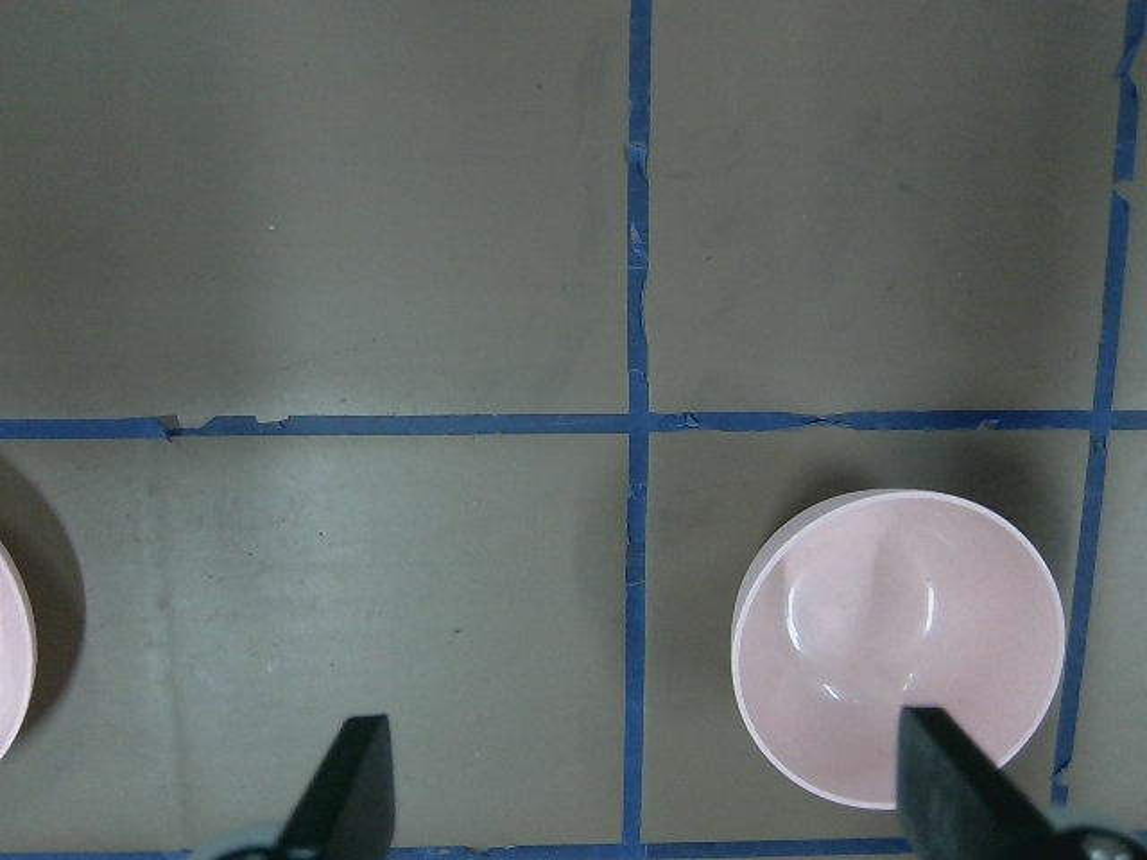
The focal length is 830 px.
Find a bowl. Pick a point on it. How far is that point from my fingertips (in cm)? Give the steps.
Where the fingertips would meet: pixel (640, 735), depth ~ 16.0 cm
Bowl: pixel (895, 645), depth ~ 43.2 cm
Ahead = object depth - fingertip depth = 43.2 - 16.0 = 27.2 cm
Right of the fingertips ~ 15.1 cm
Down from the fingertips ~ 5.6 cm
Distance = sqrt(ahead**2 + right**2 + down**2) = sqrt(27.2**2 + 15.1**2 + 5.6**2) = 31.6 cm
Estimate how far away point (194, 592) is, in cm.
42.2
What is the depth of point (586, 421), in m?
0.413
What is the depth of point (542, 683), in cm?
43.5
